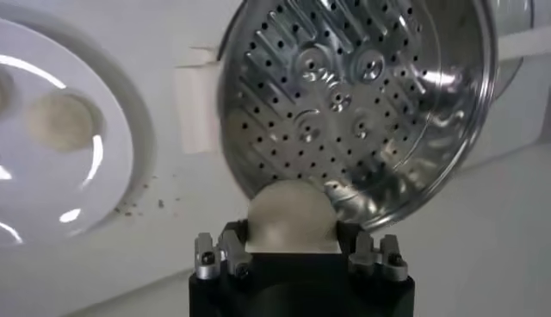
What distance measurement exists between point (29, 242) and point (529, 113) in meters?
0.99

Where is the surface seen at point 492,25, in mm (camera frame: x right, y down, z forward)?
(194, -121, 253)

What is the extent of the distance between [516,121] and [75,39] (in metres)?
0.82

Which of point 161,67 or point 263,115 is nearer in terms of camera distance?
point 263,115

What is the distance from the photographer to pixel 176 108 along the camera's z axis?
1.434ft

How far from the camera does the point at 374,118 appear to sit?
13.92 inches

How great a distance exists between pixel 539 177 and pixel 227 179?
647 mm

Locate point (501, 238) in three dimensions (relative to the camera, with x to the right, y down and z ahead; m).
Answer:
(0.375, 0.132, 0.471)

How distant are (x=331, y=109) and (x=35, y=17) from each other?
0.39 m

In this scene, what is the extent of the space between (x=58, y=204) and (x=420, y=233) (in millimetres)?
617

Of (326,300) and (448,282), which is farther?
(448,282)

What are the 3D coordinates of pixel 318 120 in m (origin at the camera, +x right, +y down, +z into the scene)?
(0.049, -0.048, 0.341)

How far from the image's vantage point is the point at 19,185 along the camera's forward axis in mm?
425

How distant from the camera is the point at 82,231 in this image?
479 millimetres

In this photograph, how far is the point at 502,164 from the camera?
0.64 metres

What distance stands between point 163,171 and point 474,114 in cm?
44.4

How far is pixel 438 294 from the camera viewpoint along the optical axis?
0.40 metres

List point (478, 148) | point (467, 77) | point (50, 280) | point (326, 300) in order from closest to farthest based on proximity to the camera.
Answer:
point (326, 300) < point (467, 77) < point (50, 280) < point (478, 148)

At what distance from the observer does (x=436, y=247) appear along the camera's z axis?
0.47 metres

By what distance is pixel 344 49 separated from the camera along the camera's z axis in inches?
12.37

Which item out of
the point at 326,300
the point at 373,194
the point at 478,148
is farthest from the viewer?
the point at 478,148

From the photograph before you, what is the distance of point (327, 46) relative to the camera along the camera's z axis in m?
0.31
